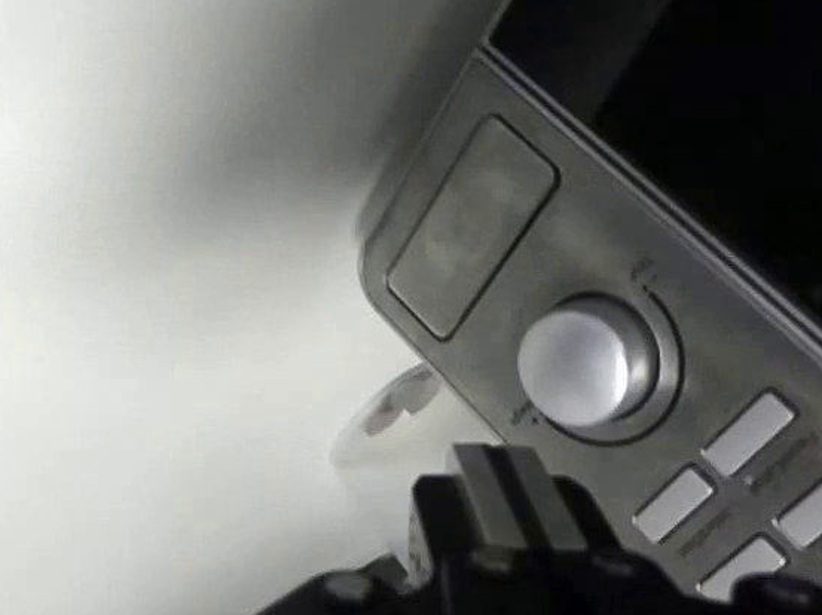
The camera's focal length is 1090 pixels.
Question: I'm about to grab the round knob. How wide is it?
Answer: 1.3 inches, roughly.

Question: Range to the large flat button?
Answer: Around 11.4 inches.

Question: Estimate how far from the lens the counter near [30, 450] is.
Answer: Maybe 12.6 inches.

